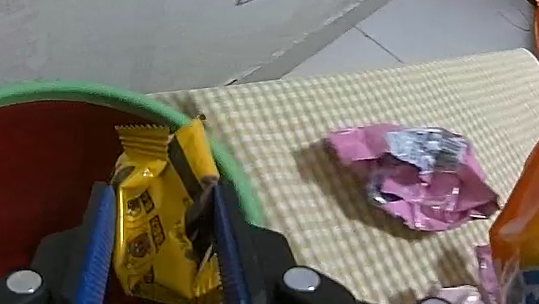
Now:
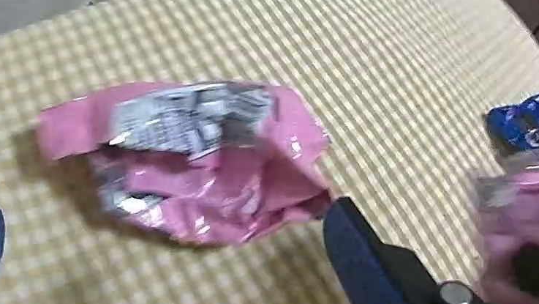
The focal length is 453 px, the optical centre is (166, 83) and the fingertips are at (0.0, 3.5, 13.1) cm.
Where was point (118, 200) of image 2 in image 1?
[375, 196]
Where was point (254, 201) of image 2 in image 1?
[452, 204]
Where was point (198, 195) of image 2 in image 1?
[418, 200]
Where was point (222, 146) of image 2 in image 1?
[433, 170]
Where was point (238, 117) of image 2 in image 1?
[447, 152]
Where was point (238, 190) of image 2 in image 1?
[443, 198]
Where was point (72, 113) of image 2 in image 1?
[352, 136]
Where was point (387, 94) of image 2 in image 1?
[507, 164]
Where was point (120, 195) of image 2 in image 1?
[376, 193]
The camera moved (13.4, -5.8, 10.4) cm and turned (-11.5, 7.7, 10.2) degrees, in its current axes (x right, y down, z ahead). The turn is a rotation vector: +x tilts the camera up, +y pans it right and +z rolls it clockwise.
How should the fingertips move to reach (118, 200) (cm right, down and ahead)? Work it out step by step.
Same point in image 1: (375, 196)
Lens distortion: too large to triangulate
Depth ≈ 20.2 cm
Right of the camera ≈ -2.2 cm
Down from the camera ≈ 5.4 cm
Offset = (right, down, depth) - fingertips = (-2.2, 5.4, 20.2) - (0.0, 3.5, 13.1) = (-2.2, 1.9, 7.1) cm
Between the fingers? no
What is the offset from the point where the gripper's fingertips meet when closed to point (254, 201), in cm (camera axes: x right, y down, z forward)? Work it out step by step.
Same point in image 1: (452, 204)
Lens distortion: too large to triangulate
Depth ≈ 19.7 cm
Right of the camera ≈ 4.0 cm
Down from the camera ≈ 5.3 cm
Offset = (right, down, depth) - fingertips = (4.0, 5.3, 19.7) - (0.0, 3.5, 13.1) = (4.0, 1.8, 6.6) cm
Between the fingers? no
